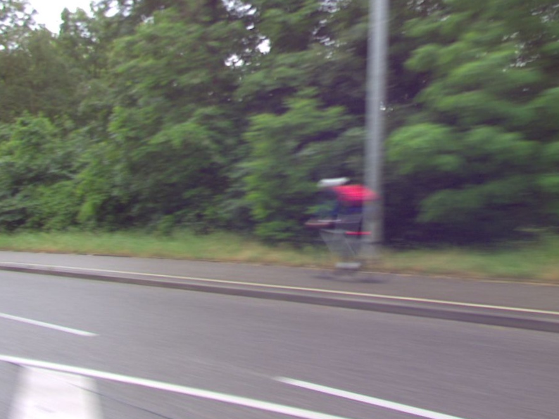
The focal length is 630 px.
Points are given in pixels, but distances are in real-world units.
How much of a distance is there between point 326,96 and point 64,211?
11923 millimetres

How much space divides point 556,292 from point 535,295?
0.63 m

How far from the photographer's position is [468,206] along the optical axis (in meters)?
11.5

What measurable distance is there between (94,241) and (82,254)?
62.7 inches

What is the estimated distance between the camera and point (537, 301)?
325 inches

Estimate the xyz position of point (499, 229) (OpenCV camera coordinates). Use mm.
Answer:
(4584, 398, 12857)

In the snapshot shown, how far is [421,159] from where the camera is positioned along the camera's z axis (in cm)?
1178

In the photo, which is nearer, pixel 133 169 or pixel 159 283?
pixel 159 283

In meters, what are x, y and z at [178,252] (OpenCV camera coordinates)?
(-2.61, 1.08, 16.67)

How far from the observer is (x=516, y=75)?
11002 millimetres

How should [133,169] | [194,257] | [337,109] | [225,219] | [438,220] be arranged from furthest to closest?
[133,169] > [225,219] > [337,109] > [194,257] > [438,220]

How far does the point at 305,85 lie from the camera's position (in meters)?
17.0

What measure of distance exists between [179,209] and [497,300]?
13.7 meters

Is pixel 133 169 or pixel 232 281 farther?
pixel 133 169

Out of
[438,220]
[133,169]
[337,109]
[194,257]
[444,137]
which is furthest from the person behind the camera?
[133,169]

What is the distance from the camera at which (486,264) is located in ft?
34.9

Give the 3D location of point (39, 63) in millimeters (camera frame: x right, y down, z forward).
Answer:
(-12981, -7733, 35087)

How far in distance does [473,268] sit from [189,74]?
489 inches

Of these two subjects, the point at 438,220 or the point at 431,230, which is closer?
the point at 438,220

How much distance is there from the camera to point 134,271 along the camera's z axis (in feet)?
46.2

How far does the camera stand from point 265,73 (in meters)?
18.6

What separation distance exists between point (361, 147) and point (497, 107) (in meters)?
3.91

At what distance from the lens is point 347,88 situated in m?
17.3
